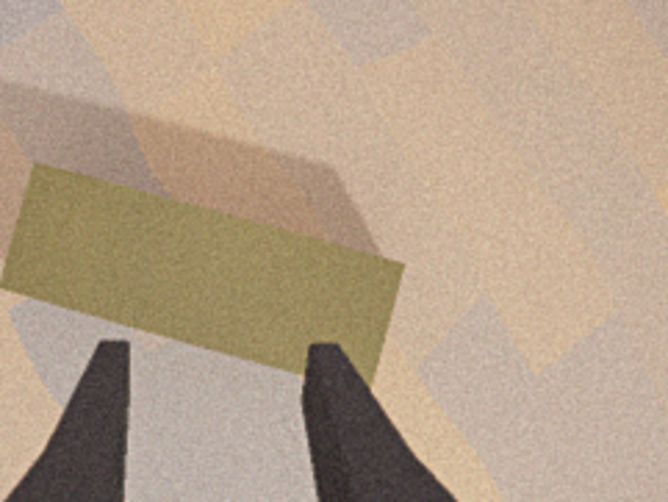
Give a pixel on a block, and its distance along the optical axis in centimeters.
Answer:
[198,273], 20.4 centimeters

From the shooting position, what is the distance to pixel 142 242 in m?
0.202

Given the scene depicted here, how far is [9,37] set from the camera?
0.727ft

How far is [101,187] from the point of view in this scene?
0.661 feet

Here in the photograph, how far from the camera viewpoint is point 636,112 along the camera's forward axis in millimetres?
247

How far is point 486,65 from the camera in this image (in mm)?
241

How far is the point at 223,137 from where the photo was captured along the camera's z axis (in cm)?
22.9

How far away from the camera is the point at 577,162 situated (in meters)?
0.243
